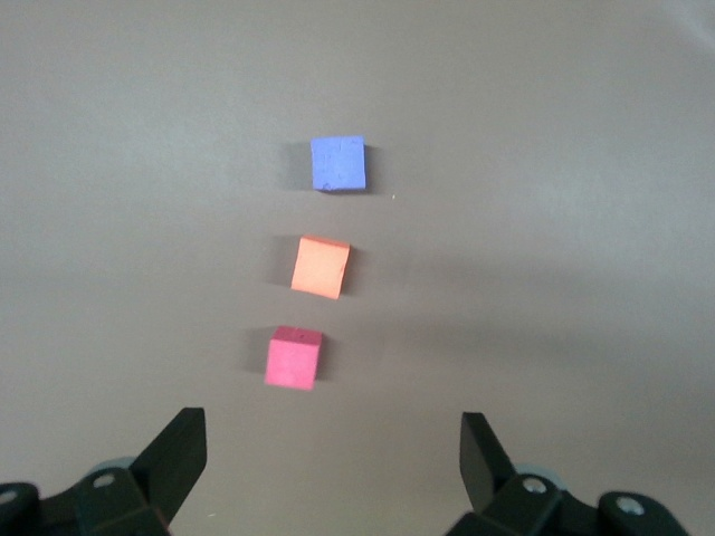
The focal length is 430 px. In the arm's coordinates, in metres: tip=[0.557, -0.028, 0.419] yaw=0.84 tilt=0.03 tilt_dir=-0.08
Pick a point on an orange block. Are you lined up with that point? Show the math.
Orange block: at (321, 267)
Where the gripper would land: (347, 282)
Error right in the picture ≈ -0.031 m
Error up in the picture ≈ 0.027 m
Picture right, in the arm's axes = (cos(yaw), sin(yaw)) = (cos(0.84), sin(0.84)) = (0.667, 0.745)
Picture up, in the arm's axes = (-sin(yaw), cos(yaw)) = (-0.745, 0.667)
Move = error right × picture right + error up × picture up = -0.031 × (0.667, 0.745) + 0.027 × (-0.745, 0.667) = (-0.041, -0.005) m
Goal = tip + move = (0.557, -0.028) + (-0.041, -0.005) = (0.516, -0.033) m
Length of the move = √((-0.041)² + (-0.005)²) = 0.041 m
Lined up (within 0.02 m)? 0.041 ≥ 0.02, so no
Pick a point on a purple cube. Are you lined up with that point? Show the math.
Purple cube: at (337, 164)
Where the gripper would land: (347, 282)
Error right in the picture ≈ -0.008 m
Error up in the picture ≈ 0.148 m
Picture right, in the arm's axes = (cos(yaw), sin(yaw)) = (cos(0.84), sin(0.84)) = (0.667, 0.745)
Picture up, in the arm's axes = (-sin(yaw), cos(yaw)) = (-0.745, 0.667)
Move = error right × picture right + error up × picture up = -0.008 × (0.667, 0.745) + 0.148 × (-0.745, 0.667) = (-0.116, 0.093) m
Goal = tip + move = (0.557, -0.028) + (-0.116, 0.093) = (0.441, 0.065) m
Length of the move = √((-0.116)² + 0.093²) = 0.149 m
Lined up (within 0.02 m)? 0.149 ≥ 0.02, so no
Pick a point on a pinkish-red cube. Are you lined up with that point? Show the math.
Pinkish-red cube: at (293, 357)
Where the gripper would land: (347, 282)
Error right in the picture ≈ -0.069 m
Error up in the picture ≈ -0.085 m
Picture right, in the arm's axes = (cos(yaw), sin(yaw)) = (cos(0.84), sin(0.84)) = (0.667, 0.745)
Picture up, in the arm's axes = (-sin(yaw), cos(yaw)) = (-0.745, 0.667)
Move = error right × picture right + error up × picture up = -0.069 × (0.667, 0.745) + (-0.085) × (-0.745, 0.667) = (0.017, -0.108) m
Goal = tip + move = (0.557, -0.028) + (0.017, -0.108) = (0.574, -0.136) m
Length of the move = √(0.017² + (-0.108)²) = 0.109 m
Lined up (within 0.02 m)? 0.109 ≥ 0.02, so no
